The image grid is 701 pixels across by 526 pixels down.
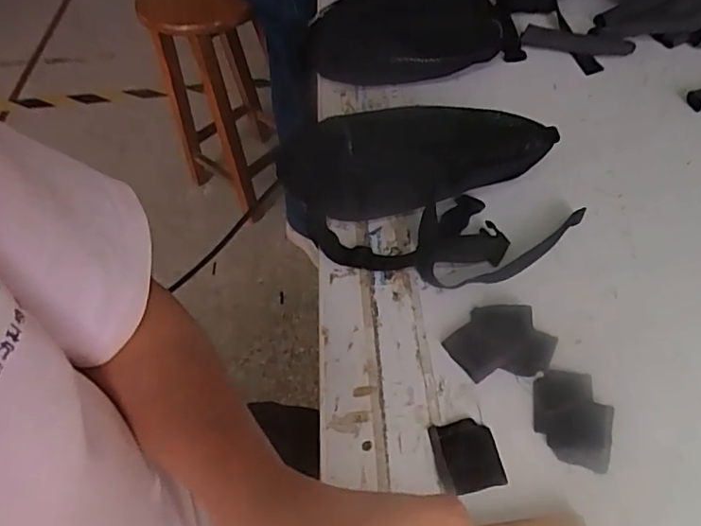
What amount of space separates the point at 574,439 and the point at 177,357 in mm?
304

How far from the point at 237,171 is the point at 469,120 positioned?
116.3cm

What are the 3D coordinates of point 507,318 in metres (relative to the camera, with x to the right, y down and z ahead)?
(0.144, 0.050, 0.487)

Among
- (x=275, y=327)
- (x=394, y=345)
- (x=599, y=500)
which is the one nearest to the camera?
(x=599, y=500)

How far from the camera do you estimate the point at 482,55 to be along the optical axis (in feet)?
2.430

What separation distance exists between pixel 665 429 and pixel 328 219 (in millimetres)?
365

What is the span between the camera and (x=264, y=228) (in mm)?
1679

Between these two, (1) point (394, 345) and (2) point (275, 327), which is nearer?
(1) point (394, 345)

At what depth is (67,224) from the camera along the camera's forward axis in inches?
11.26

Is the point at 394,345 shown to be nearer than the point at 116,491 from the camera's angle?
No

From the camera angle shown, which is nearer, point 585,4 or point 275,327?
point 585,4

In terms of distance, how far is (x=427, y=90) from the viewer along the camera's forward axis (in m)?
0.714

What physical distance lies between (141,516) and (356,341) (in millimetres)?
250

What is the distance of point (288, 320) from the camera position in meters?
1.474

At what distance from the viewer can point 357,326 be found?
0.512 m

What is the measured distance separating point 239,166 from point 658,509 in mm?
1435

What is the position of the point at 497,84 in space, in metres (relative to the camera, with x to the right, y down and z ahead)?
(0.204, -0.248, 0.722)

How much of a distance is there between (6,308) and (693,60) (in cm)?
81.8

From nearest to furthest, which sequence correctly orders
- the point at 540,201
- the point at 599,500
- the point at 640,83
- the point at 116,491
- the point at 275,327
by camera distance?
the point at 116,491 → the point at 599,500 → the point at 540,201 → the point at 640,83 → the point at 275,327

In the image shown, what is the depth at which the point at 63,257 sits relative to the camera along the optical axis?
0.898ft

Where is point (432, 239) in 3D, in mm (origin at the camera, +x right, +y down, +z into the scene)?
(84, -24, 544)

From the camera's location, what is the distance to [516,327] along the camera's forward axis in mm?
480

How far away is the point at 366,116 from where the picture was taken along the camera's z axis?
1.920ft
